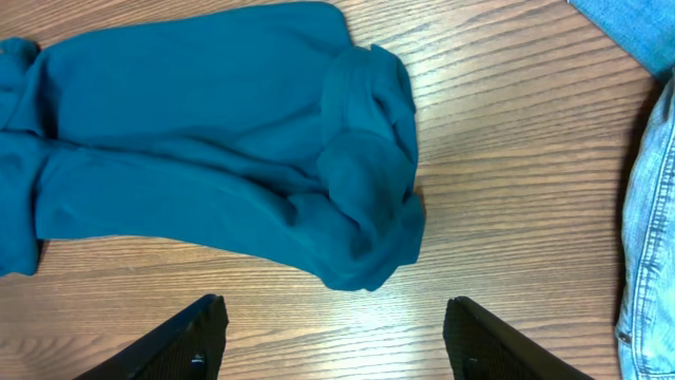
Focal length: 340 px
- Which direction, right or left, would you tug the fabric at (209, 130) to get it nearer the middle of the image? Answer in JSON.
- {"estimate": "right"}
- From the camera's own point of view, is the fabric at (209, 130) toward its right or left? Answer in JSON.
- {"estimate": "left"}
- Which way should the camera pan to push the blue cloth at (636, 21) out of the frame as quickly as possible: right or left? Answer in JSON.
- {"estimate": "left"}
